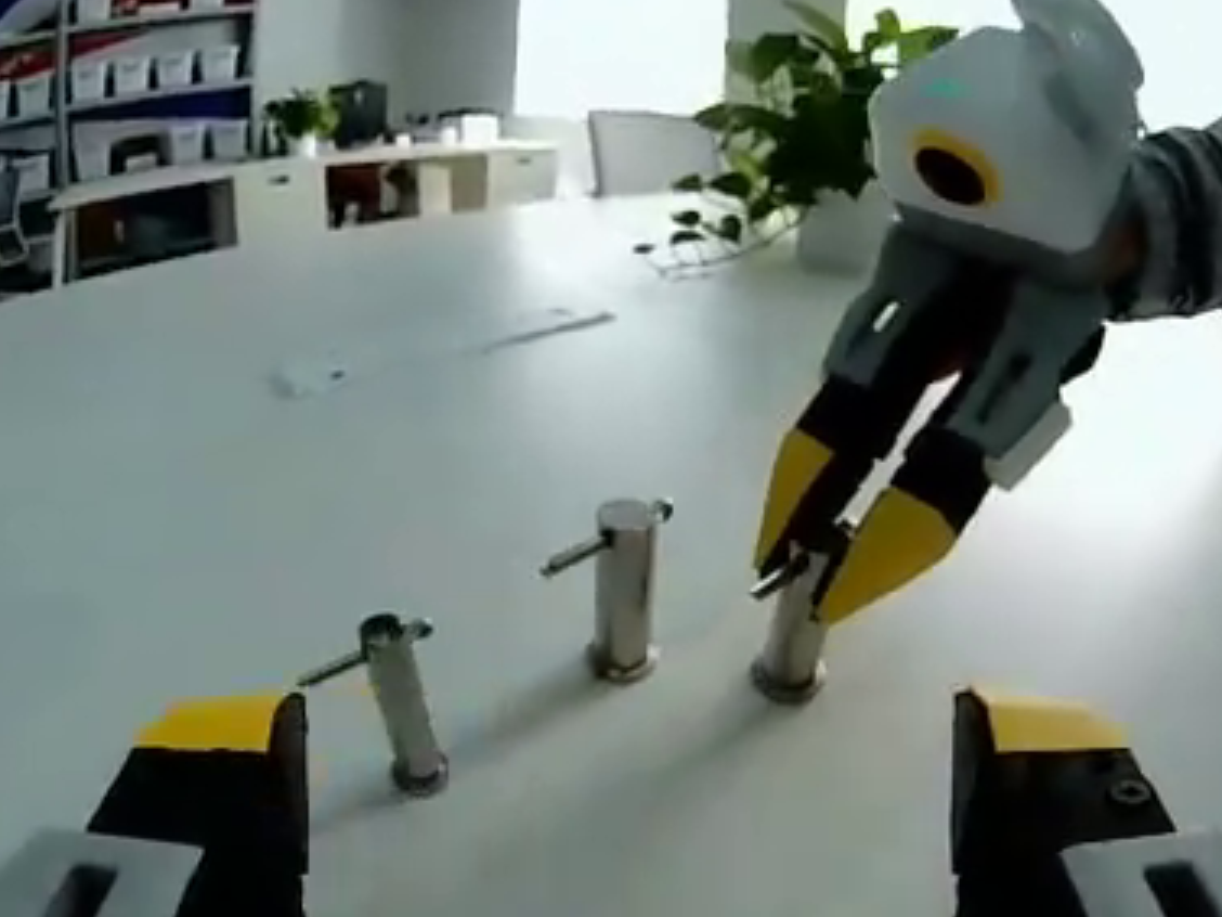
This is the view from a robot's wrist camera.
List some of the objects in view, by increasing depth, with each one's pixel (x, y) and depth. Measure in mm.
green potted plant: [797, 138]; 785 mm
white cabinet: [271, 199]; 2475 mm
green potted plant: [307, 115]; 2851 mm
white storage bin: [89, 76]; 3280 mm
white storage bin: [173, 69]; 3696 mm
white storage bin: [219, 63]; 3929 mm
white storage bin: [186, 144]; 3952 mm

